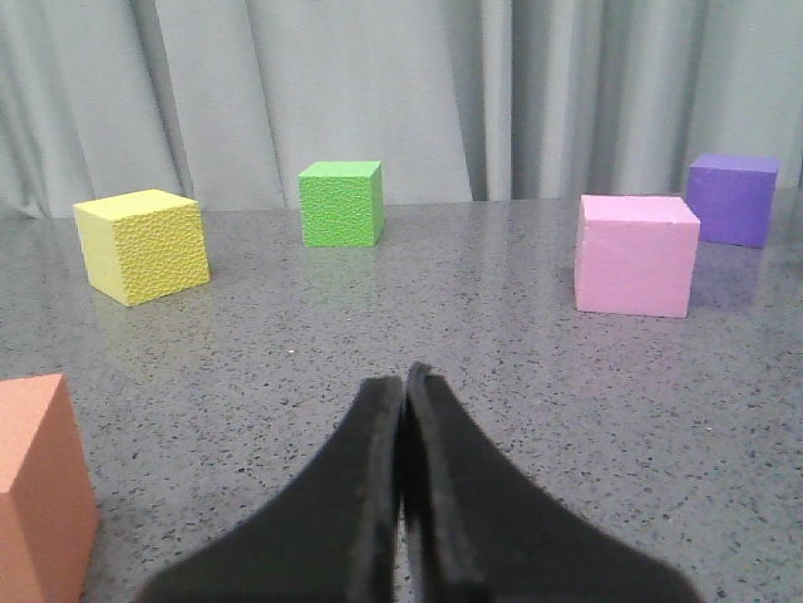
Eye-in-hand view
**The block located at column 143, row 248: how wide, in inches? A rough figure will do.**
3 inches

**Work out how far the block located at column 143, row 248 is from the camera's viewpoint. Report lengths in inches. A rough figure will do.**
16 inches

